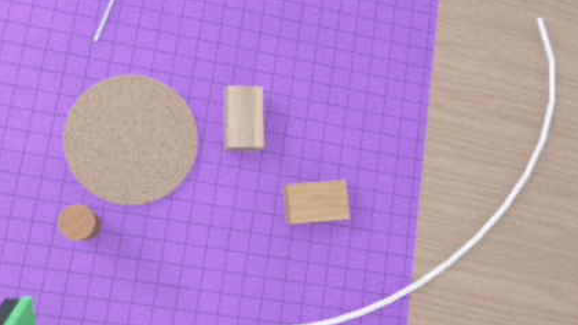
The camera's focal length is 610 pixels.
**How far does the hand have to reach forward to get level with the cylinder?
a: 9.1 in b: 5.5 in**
a: 9.1 in

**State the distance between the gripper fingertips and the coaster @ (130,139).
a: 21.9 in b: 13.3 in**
b: 13.3 in

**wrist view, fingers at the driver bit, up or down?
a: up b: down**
a: up

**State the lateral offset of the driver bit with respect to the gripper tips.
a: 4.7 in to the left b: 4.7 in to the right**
a: 4.7 in to the left

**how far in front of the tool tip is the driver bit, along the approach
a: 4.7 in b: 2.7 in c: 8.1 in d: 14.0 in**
d: 14.0 in

